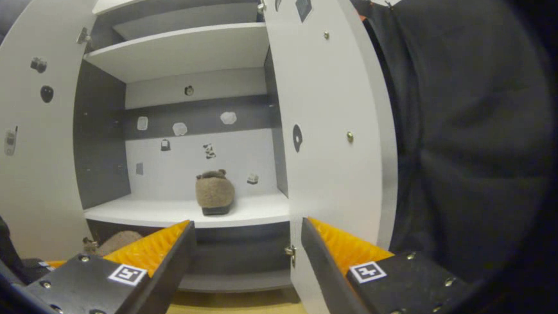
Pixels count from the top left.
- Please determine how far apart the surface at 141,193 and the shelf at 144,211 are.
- 25.7 cm
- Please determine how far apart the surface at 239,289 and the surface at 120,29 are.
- 91.5 cm
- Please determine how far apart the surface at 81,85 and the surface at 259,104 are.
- 55.5 cm
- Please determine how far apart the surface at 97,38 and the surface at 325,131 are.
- 66.0 cm
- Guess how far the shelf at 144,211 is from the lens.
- 39.8 cm
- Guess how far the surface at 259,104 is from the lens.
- 65.8 cm
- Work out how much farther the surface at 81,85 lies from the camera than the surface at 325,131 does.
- 10.1 cm
